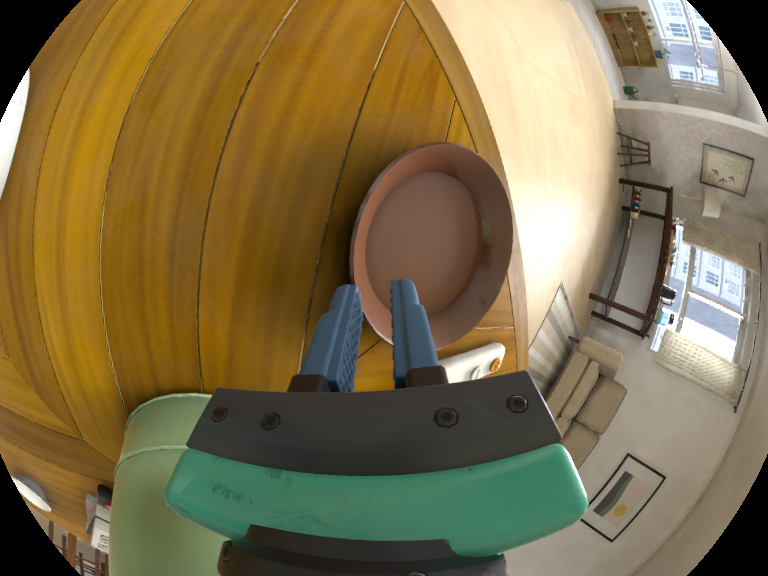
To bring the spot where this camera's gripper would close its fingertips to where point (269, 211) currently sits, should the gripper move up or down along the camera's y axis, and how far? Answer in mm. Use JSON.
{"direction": "up", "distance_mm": 47}

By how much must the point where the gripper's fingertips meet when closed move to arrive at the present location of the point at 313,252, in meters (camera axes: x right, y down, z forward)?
(-0.038, -0.026, 0.023)

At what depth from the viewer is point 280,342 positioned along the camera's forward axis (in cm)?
15.0

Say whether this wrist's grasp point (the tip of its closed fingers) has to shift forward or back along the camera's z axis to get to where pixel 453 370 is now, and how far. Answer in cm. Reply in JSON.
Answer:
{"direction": "forward", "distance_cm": 9.9}

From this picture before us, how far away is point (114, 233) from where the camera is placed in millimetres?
78

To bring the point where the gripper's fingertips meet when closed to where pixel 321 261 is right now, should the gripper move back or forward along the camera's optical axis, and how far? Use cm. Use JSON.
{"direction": "forward", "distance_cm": 2.8}

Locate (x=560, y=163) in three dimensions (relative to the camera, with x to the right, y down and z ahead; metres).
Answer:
(0.953, -0.672, 1.011)

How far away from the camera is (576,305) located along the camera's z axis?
68.48 inches

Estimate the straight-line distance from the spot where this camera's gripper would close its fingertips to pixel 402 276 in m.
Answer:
0.059

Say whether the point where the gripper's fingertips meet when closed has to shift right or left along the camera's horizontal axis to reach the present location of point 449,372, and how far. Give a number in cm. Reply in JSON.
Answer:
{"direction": "right", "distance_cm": 6.4}

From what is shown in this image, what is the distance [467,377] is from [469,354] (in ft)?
0.079

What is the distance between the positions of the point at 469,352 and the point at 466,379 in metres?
0.028

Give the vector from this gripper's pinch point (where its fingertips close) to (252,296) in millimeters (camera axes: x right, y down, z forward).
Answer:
(-73, 0, 12)

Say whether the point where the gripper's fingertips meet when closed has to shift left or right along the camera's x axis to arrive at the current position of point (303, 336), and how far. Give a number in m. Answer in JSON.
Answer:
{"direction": "left", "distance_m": 0.050}

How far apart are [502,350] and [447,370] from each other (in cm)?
9.0

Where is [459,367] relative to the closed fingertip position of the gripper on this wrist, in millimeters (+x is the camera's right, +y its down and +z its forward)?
(75, 70, 103)

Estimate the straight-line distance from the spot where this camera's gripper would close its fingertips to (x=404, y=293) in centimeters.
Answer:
2.3

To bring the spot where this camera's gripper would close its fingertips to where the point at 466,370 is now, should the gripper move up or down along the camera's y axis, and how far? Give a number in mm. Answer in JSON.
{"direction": "down", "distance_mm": 76}

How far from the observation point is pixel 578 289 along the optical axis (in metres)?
1.651

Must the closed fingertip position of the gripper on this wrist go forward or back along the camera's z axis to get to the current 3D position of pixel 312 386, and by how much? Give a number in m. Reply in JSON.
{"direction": "back", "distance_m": 0.061}
